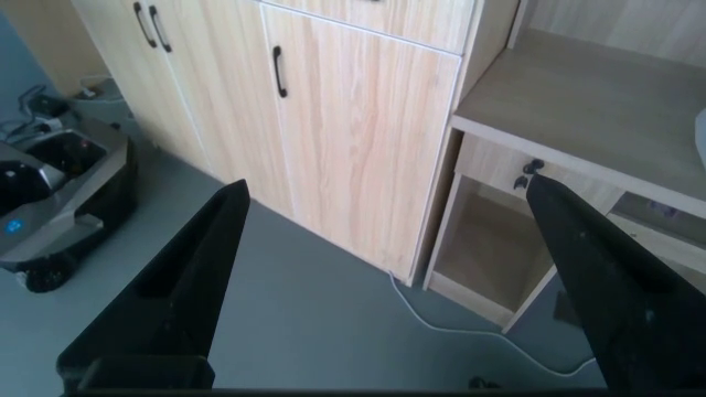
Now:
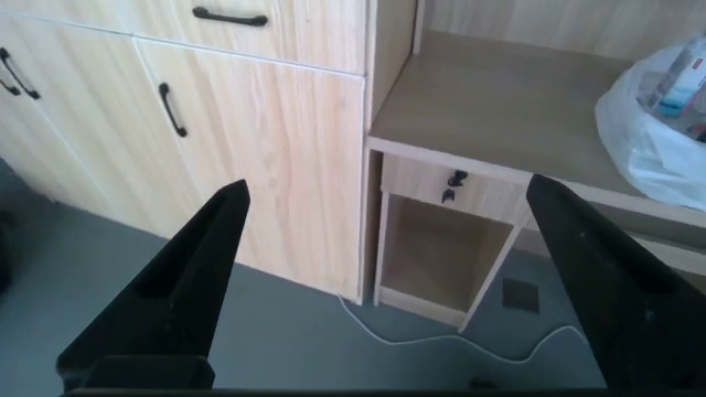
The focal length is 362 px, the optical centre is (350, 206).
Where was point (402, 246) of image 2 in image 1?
[459, 238]
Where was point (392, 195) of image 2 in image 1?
[464, 178]
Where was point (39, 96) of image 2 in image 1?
[170, 50]
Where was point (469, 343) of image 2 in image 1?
[511, 344]
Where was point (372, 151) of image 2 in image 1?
[453, 130]
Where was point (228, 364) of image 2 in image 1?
[281, 313]
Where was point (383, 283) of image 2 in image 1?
[436, 268]
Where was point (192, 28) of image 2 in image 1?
out of view
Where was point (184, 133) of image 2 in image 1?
[285, 95]
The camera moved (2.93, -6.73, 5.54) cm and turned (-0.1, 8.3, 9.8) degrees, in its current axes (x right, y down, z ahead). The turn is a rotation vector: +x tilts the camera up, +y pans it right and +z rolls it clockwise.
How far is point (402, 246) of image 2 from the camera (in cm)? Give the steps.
Match in image 1: (459, 238)
Lens distortion: small
With the camera's turn undone = (459, 238) rotated by (0.1, -8.3, -9.8) degrees = (408, 222)
Shift in y = 222 - 246 = -24 px
Pixels from centre = 222 - 206 = 16 px
Depth = (focal length × move down - pixels from centre × move ahead) / shift = (362 × (-6.73) - 16 × 5.54) / (-24) = (-2436.26 - 88.64) / (-24) = -2524.9 / (-24) = 105.2 cm
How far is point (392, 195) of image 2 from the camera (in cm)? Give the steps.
Match in image 1: (464, 178)
Lens distortion: small
With the camera's turn undone = (464, 178) rotated by (0.1, -8.3, -9.8) degrees = (403, 164)
Shift in y = 164 - 195 = -31 px
Pixels from centre = 164 - 206 = -42 px
Depth = (focal length × move down - pixels from centre × move ahead) / shift = (362 × (-6.73) - (-42) × 5.54) / (-31) = (-2436.26 - (-232.68)) / (-31) = -2203.58 / (-31) = 71.1 cm
